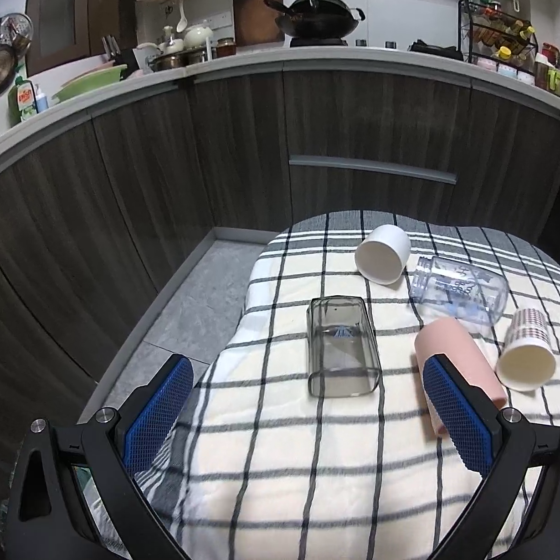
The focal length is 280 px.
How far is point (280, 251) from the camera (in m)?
0.440
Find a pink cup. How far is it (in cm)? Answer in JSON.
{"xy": [444, 336], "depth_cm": 24.4}
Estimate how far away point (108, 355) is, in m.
0.690
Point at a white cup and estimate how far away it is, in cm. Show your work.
Location: (380, 256)
Edge pixels: (369, 280), (396, 226)
Span in pixels = √((396 - 369)² + (280 - 226)²) = 60 px
Real span ≈ 8.3 cm
Distance = focal length · real span / span in pixels = 280 · 8.3 / 60 = 38.7 cm
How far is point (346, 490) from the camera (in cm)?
19.0
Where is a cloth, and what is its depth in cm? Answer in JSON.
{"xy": [266, 470], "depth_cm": 20.6}
